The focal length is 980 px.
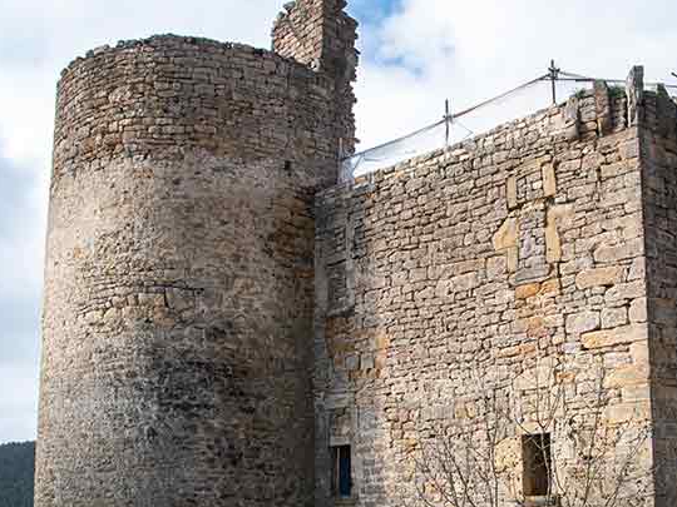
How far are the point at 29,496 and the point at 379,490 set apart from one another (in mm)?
50760

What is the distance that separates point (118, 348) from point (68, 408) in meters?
0.95

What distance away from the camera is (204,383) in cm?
1090

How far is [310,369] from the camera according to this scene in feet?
38.0

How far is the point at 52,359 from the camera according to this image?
11.7 metres

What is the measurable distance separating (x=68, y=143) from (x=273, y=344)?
3.46 metres

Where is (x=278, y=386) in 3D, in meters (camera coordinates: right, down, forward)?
(-0.68, 1.53, 11.32)

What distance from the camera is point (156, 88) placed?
1162cm

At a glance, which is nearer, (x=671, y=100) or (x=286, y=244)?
(x=671, y=100)

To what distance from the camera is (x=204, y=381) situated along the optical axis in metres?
10.9

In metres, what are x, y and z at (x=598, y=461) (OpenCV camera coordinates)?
(2.35, 1.89, 8.58)

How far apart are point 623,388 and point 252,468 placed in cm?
444

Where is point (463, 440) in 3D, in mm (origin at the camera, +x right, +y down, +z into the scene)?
(1261, 1895, 9754)

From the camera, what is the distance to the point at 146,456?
1066 centimetres

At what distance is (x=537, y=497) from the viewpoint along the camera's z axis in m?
9.07

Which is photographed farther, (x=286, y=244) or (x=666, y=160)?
(x=286, y=244)

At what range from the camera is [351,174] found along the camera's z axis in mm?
11972

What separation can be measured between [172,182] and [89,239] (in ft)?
3.85

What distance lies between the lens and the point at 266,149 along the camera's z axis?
38.6 ft

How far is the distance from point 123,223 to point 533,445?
207 inches
